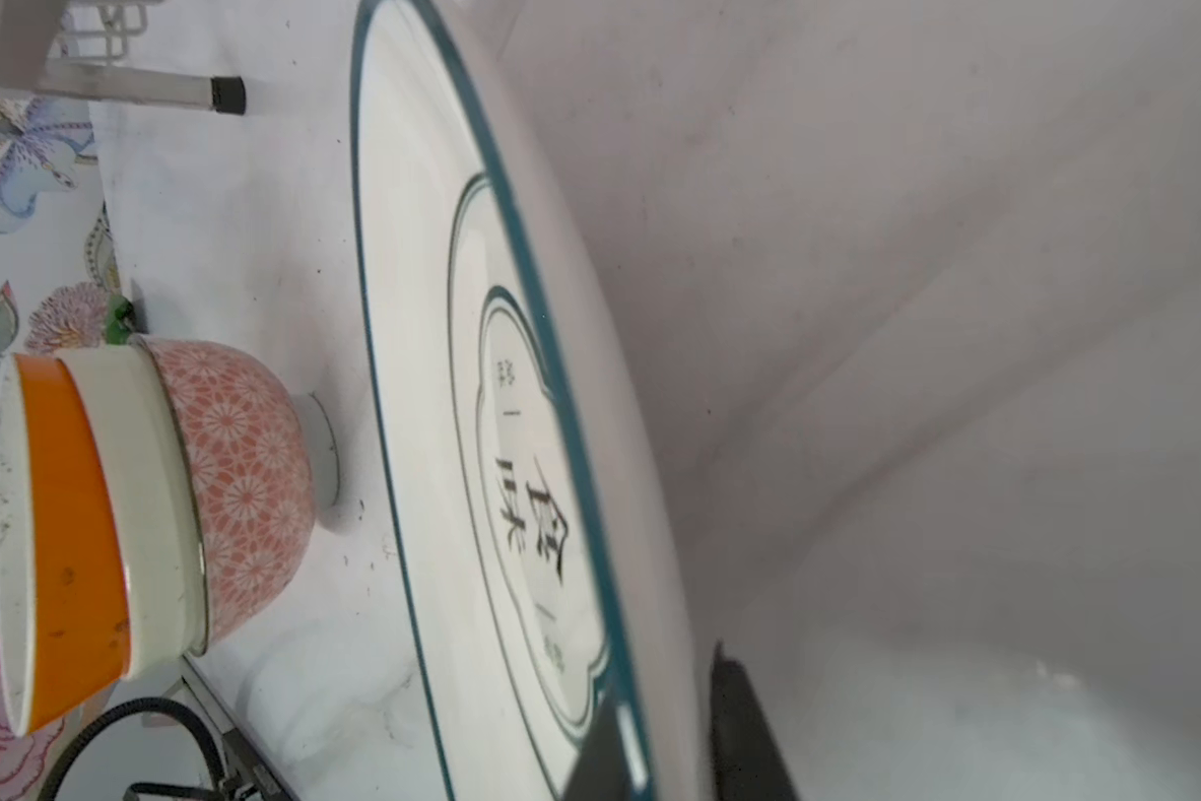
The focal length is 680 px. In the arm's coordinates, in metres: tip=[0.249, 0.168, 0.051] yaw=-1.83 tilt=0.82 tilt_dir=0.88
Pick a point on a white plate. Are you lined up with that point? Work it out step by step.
White plate: pixel (438, 365)
Where the gripper would land if it went straight down: (815, 582)
Gap right in the picture ≈ -0.117 m
Gap up in the picture ≈ 0.021 m
Picture right, in the arm's axes = (cos(yaw), sin(yaw)) = (cos(-1.83), sin(-1.83)) = (-0.256, -0.967)
Picture up, in the arm's axes = (-sin(yaw), cos(yaw)) = (0.967, -0.256)
Move = gap right * picture right + gap up * picture up = -0.117 * (-0.256, -0.967) + 0.021 * (0.967, -0.256) = (0.050, 0.108) m
New position = tip + move = (0.249, 0.168) + (0.050, 0.108) = (0.299, 0.276) m
Length of the move = sqrt(0.050^2 + 0.108^2) = 0.119 m
Lined up (within 0.02 m)? 0.119 >= 0.02, so no
